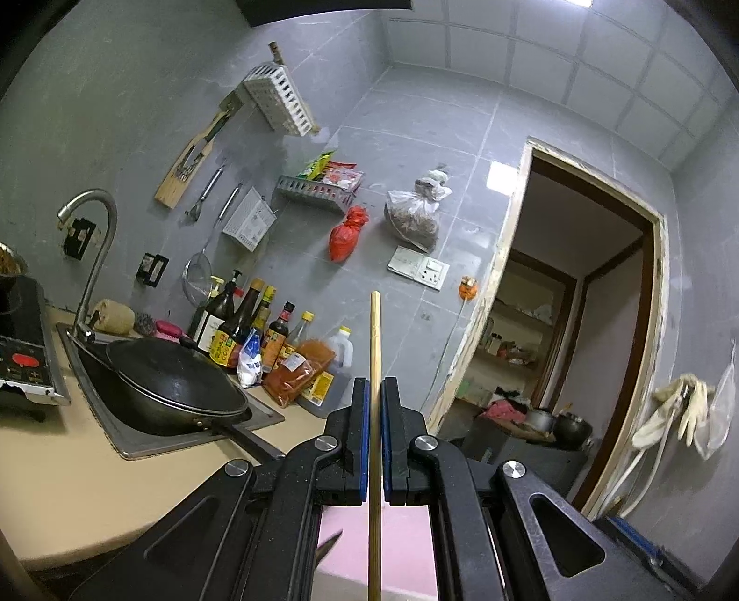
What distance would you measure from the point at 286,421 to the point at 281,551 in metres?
0.60

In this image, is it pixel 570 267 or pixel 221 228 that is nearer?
pixel 221 228

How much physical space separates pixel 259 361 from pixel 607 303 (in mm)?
1864

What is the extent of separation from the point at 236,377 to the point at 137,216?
0.48 metres

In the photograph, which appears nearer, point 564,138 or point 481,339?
point 564,138

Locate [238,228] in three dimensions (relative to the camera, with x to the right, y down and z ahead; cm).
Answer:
(-37.8, -21.1, 75.0)

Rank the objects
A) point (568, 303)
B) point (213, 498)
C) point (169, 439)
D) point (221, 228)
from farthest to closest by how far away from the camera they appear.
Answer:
point (568, 303)
point (221, 228)
point (169, 439)
point (213, 498)

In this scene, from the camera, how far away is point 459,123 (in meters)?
0.97

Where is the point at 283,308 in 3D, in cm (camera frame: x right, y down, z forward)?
(-25.9, 2.4, 84.4)

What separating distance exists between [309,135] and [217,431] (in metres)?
0.99

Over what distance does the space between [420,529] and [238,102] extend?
101.5cm

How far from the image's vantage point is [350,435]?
8.3 centimetres

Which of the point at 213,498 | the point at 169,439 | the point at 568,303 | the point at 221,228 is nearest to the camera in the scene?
the point at 213,498

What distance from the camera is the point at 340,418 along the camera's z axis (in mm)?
95

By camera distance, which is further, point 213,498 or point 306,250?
point 306,250

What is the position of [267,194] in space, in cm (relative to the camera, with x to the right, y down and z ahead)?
(-34.3, -36.0, 87.6)

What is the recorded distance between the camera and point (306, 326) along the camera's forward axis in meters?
0.86

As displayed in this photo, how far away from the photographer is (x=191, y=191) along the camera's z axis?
598 millimetres

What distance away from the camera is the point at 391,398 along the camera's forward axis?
0.339 feet

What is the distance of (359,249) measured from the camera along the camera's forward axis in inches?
35.46

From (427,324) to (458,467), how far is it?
2.495 feet

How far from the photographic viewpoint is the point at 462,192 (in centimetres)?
89.0

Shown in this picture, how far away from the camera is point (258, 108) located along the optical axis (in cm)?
65.9
